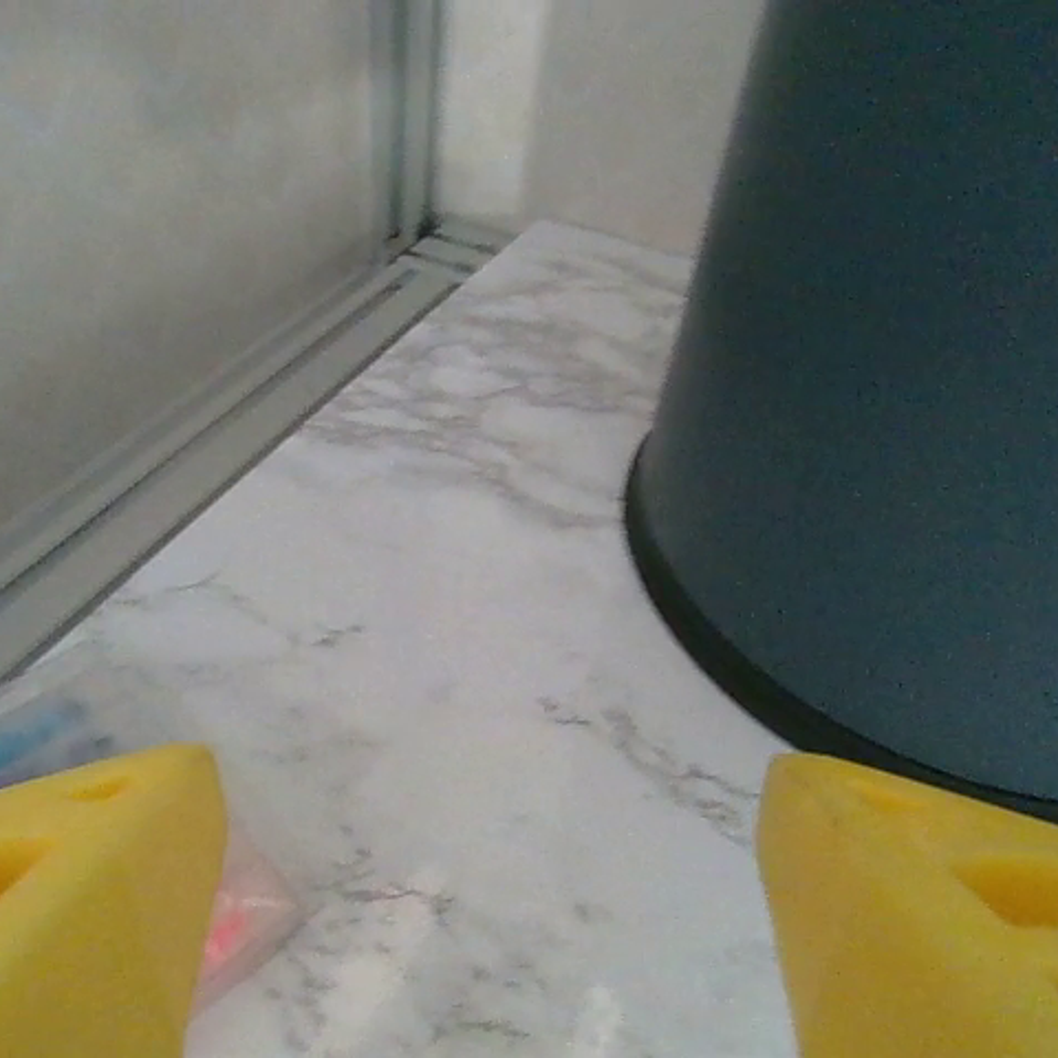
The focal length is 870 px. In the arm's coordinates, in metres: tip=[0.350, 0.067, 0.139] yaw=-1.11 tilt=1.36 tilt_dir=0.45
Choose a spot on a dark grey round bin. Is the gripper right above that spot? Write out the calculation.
Dark grey round bin: pixel (951, 375)
Spot straight below the gripper: below the image
Gap right in the image ~ 0.096 m
Gap up in the image ~ 0.106 m
Image right, in the arm's axes = (cos(yaw), sin(yaw)) = (cos(-1.11), sin(-1.11)) = (0.445, -0.896)
Image up, in the arm's axes = (-sin(yaw), cos(yaw)) = (0.896, 0.445)
Move = gap right * image right + gap up * image up = 0.096 * (0.445, -0.896) + 0.106 * (0.896, 0.445) = (0.138, -0.039) m
New position = tip + move = (0.350, 0.067) + (0.138, -0.039) = (0.488, 0.028) m
Length of the move = sqrt(0.138**2 + (-0.039)**2) = 0.143 m
Lined up (within 0.02 m)? 0.143 >= 0.02, so no
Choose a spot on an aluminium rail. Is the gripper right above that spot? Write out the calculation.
Aluminium rail: pixel (203, 441)
Spot straight below the gripper: below the image
Gap right in the image ~ -0.110 m
Gap up in the image ~ 0.233 m
Image right, in the arm's axes = (cos(yaw), sin(yaw)) = (cos(-1.11), sin(-1.11)) = (0.445, -0.896)
Image up, in the arm's axes = (-sin(yaw), cos(yaw)) = (0.896, 0.445)
Move = gap right * image right + gap up * image up = -0.110 * (0.445, -0.896) + 0.233 * (0.896, 0.445) = (0.160, 0.202) m
New position = tip + move = (0.350, 0.067) + (0.160, 0.202) = (0.510, 0.269) m
Length of the move = sqrt(0.160**2 + 0.202**2) = 0.258 m
Lined up (within 0.02 m)? 0.258 >= 0.02, so no
